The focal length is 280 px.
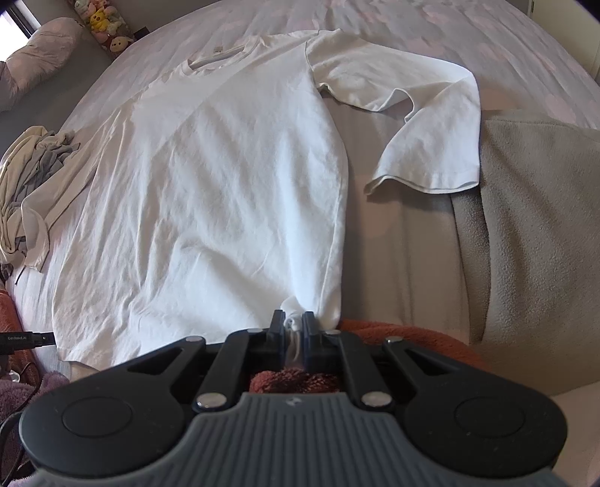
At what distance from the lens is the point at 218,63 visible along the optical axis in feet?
1.597

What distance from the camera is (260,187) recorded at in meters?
0.311

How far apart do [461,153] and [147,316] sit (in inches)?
14.77

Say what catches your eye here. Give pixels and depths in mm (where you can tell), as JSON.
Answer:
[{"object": "white long-sleeved T-shirt", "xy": [210, 180], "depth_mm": 339}, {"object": "grey blanket", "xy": [536, 209]}, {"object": "rust-coloured throw", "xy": [394, 333]}]

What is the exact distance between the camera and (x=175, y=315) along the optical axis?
275mm

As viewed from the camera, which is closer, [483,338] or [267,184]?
[483,338]

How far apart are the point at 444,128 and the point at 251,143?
23.8 cm

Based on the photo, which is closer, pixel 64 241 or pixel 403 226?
pixel 403 226

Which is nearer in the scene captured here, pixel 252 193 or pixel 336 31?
pixel 252 193

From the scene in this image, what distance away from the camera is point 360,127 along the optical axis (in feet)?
1.023

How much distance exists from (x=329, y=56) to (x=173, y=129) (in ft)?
0.957

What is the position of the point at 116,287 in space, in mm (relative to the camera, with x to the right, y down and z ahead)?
(-240, 48, 317)

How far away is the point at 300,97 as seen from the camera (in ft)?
1.166

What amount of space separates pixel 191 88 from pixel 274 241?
408 millimetres

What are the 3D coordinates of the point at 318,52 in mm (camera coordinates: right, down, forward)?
(39, -343, 393)

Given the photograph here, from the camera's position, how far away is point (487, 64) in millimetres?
315

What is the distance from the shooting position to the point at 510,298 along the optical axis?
0.161m

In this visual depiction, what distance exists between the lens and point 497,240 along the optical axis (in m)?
0.178
